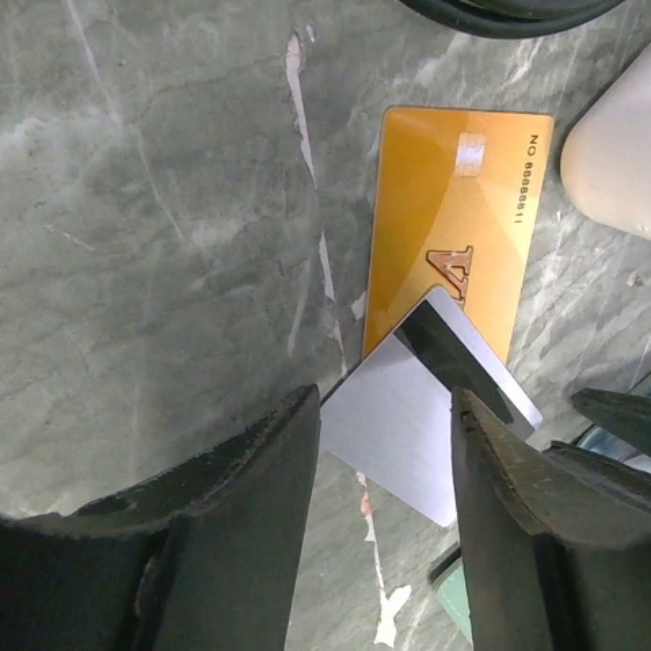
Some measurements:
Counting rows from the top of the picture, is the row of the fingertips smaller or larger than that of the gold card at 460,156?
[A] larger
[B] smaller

A

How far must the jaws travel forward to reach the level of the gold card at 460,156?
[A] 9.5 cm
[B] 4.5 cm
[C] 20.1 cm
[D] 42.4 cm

B

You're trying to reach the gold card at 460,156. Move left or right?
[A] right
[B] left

A

